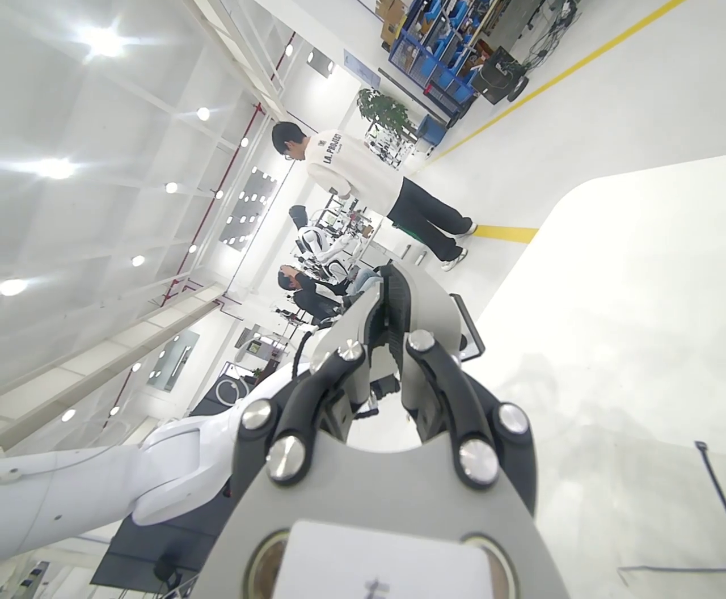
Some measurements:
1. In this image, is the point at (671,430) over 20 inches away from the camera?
nope
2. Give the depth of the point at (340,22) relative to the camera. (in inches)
about 147.1 inches
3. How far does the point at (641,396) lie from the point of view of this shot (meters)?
about 0.227 meters
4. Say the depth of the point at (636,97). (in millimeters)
about 1311 millimeters
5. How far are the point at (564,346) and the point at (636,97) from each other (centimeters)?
about 180.3 centimeters
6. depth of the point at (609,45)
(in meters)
about 1.747 meters
